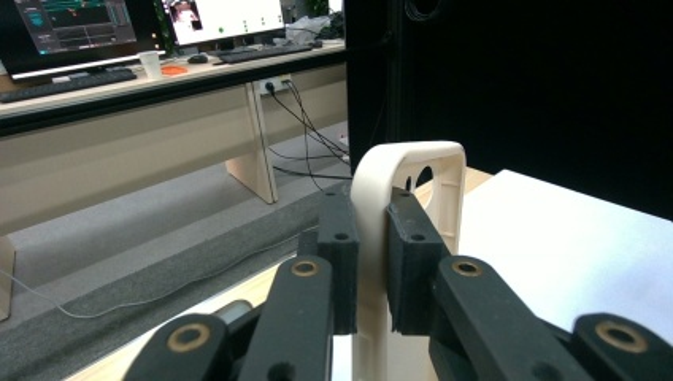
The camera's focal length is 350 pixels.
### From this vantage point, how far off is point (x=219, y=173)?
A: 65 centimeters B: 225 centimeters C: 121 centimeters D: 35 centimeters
B

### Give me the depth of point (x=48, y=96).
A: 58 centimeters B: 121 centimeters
B

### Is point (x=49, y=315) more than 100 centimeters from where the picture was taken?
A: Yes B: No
A

